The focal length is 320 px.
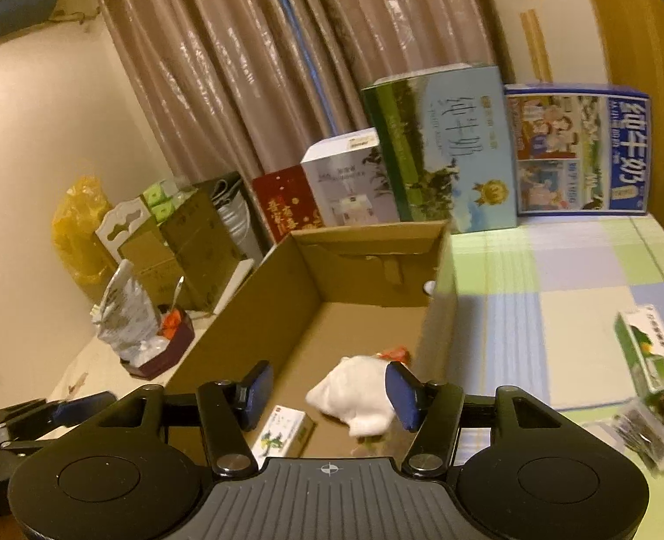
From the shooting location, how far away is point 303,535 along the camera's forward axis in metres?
0.04

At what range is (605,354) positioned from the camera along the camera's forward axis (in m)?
0.26

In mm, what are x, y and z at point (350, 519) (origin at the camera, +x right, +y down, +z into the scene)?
(3, 39, 40)

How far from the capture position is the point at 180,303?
1135mm

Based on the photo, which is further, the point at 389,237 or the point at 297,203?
the point at 297,203

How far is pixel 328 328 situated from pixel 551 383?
300 millimetres

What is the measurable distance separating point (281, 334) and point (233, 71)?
140.2 cm

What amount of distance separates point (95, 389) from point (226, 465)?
1347 millimetres

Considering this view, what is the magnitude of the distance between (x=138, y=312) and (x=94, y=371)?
422 millimetres

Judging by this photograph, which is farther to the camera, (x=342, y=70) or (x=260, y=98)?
(x=260, y=98)

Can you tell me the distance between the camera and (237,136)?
1463 mm

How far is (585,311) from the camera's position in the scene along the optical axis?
31.6 cm

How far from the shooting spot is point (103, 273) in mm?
1224

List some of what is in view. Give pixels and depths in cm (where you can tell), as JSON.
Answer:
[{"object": "clear packet", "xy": [644, 428]}, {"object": "box", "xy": [242, 294], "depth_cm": 36.3}, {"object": "green-and-white carton", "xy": [646, 352]}]

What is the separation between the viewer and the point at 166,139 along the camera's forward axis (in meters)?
1.62

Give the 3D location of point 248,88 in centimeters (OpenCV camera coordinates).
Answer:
(-38.6, -86.0, 133.3)

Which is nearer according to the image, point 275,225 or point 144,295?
point 275,225

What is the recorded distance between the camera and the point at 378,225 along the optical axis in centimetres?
37.4
